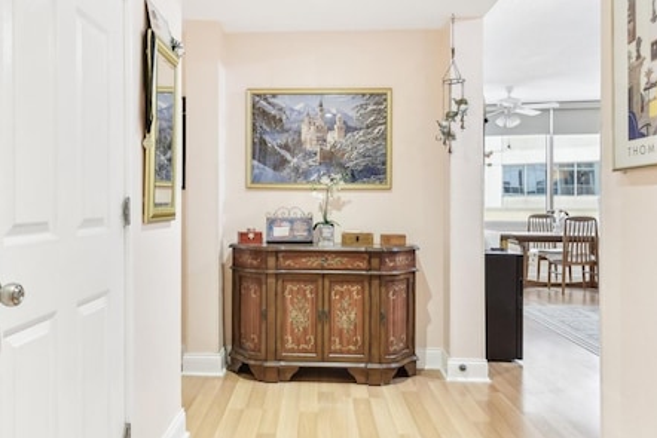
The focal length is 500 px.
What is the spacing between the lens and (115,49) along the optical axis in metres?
1.66

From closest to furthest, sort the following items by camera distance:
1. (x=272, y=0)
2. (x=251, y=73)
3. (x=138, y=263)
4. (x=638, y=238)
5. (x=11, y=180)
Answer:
(x=11, y=180)
(x=638, y=238)
(x=138, y=263)
(x=272, y=0)
(x=251, y=73)

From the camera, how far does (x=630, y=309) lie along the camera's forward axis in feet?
4.62

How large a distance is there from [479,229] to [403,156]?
2.57 feet

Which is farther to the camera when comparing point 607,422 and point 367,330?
point 367,330

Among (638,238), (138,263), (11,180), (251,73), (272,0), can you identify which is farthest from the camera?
(251,73)

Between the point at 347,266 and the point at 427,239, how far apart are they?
31.5 inches

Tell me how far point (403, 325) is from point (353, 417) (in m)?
0.86

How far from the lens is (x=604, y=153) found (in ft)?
5.06

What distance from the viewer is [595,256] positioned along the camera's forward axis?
6810 millimetres

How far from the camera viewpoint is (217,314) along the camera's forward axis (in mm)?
3551

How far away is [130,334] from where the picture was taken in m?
1.78

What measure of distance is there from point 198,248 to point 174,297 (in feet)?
3.88

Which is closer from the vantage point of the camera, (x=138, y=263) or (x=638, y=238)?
(x=638, y=238)

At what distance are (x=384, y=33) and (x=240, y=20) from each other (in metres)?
1.11

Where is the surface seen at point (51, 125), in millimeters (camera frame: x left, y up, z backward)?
(727, 246, -1251)

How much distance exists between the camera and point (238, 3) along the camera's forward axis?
10.6 ft

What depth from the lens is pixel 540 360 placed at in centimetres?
408

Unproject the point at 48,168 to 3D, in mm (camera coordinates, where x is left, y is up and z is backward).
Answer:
(726, 131, -1238)

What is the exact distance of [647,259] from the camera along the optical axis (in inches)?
52.5

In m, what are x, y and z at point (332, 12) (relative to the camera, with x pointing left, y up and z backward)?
(-0.02, 1.44, -3.43)

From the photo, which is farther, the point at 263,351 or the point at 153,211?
the point at 263,351

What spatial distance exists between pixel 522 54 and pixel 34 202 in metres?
5.06
